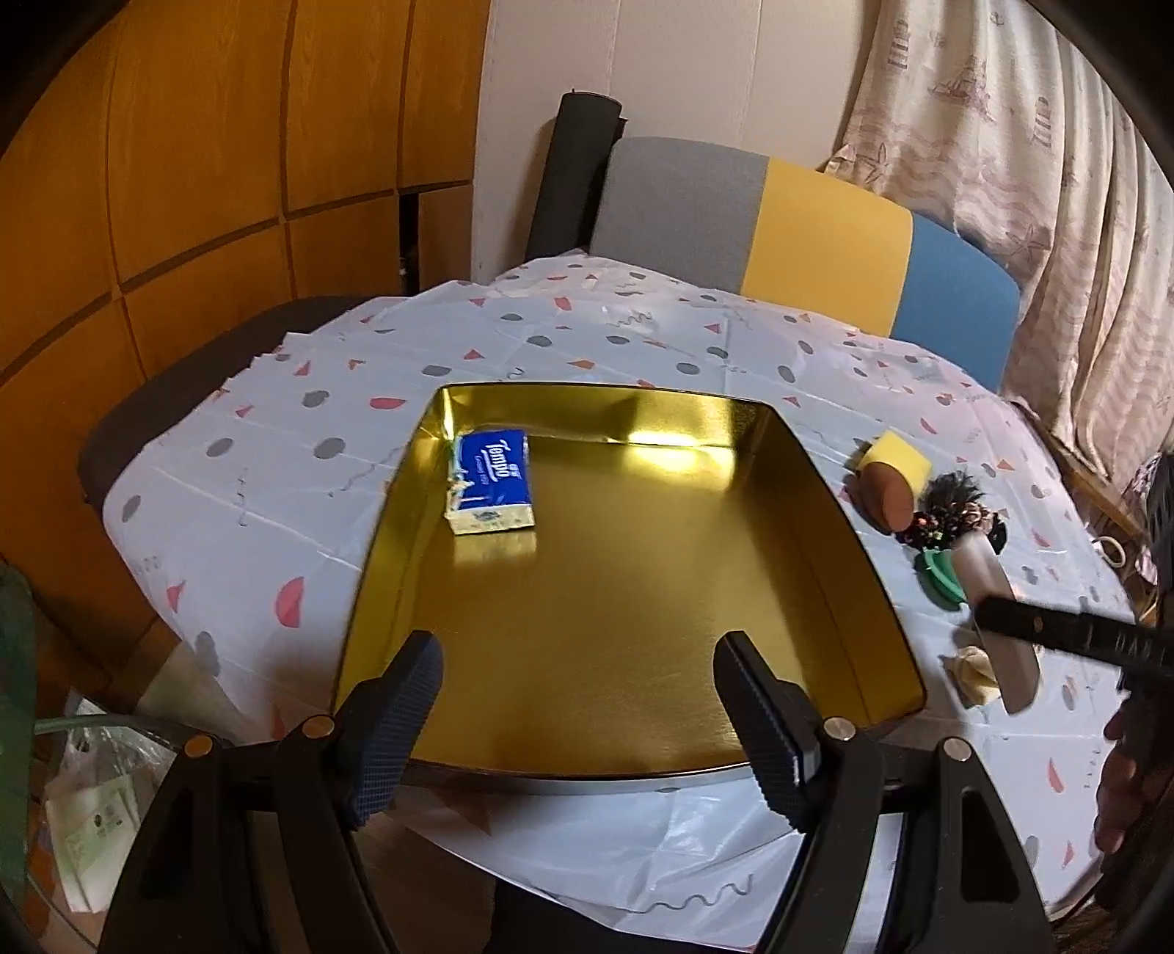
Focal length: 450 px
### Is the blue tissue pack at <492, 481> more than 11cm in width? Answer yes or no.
No

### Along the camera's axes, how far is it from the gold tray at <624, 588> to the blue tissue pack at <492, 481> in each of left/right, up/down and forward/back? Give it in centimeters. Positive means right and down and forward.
[-8.2, -6.5, +1.2]

